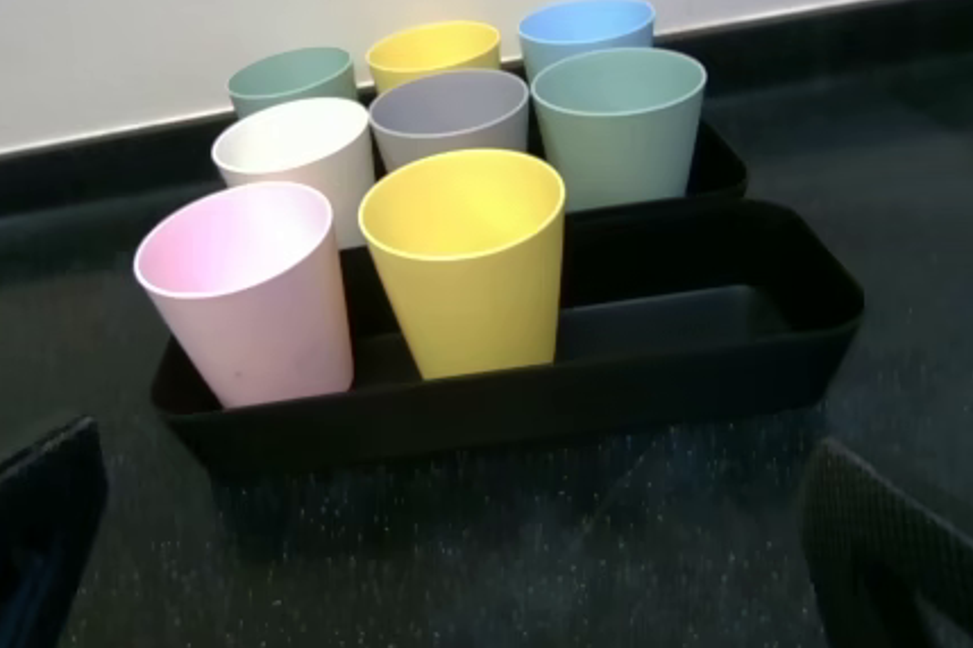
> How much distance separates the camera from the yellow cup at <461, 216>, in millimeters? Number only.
299
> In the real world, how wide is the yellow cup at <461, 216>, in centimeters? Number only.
6.3
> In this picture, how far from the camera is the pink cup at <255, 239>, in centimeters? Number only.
30.0
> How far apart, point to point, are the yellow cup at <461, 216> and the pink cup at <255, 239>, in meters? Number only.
0.084
